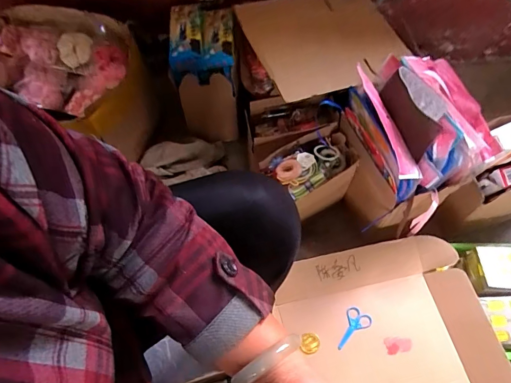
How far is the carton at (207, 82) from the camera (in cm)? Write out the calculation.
Edge pixels: (200, 5), (206, 140)
Actual span ≈ 33.5 cm
Span in pixels = sqrt((206 - 200)^2 + (140 - 5)^2) = 135 px
Focal length ≈ 360 px
Distance = focal length * actual span / span in pixels = 360 * 33.5 / 135 = 89.3 cm
